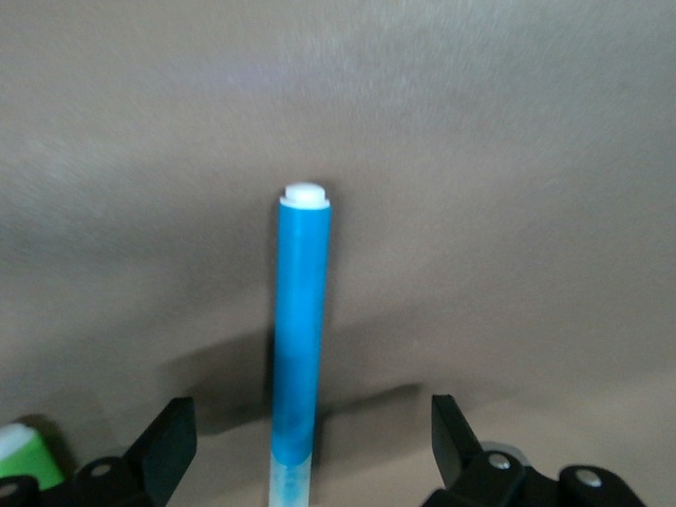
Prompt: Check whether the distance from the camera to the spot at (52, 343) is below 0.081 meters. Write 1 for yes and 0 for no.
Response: 0

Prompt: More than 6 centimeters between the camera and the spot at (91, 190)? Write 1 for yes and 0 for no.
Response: 1

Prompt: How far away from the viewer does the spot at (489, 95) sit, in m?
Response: approx. 0.130 meters

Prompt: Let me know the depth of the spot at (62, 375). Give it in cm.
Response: approx. 14.1 centimeters

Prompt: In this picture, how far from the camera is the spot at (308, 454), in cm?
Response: approx. 15.0 centimeters

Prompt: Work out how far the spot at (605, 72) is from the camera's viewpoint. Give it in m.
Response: approx. 0.132 meters

